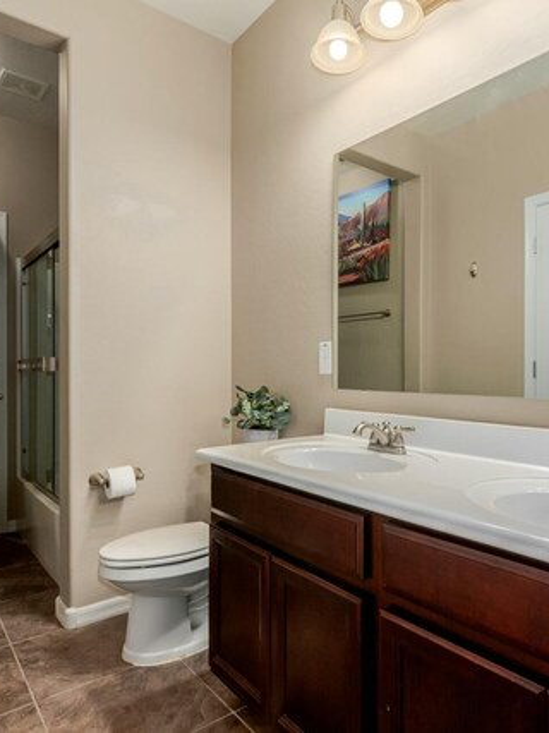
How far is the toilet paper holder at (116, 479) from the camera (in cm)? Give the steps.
Opposite edges: (88, 482), (144, 478)
Real span ≈ 24.4 cm
Span in pixels = sqrt((144 - 88)^2 + (482 - 478)^2) = 56 px
Focal length ≈ 500 px
Distance from the camera = focal length * real span / span in pixels = 500 * 24.4 / 56 = 217.9 cm
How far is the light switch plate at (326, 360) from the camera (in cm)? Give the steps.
Opposite edges: (325, 341), (325, 375)
Real span ≈ 14.4 cm
Span in pixels = 375 - 341 = 34 px
Distance from the camera = focal length * real span / span in pixels = 500 * 14.4 / 34 = 211.8 cm
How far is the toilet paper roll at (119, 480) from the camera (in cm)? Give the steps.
Opposite edges: (121, 466), (121, 498)
Real span ≈ 14.3 cm
Span in pixels = 498 - 466 = 32 px
Distance from the camera = focal length * real span / span in pixels = 500 * 14.3 / 32 = 223.4 cm
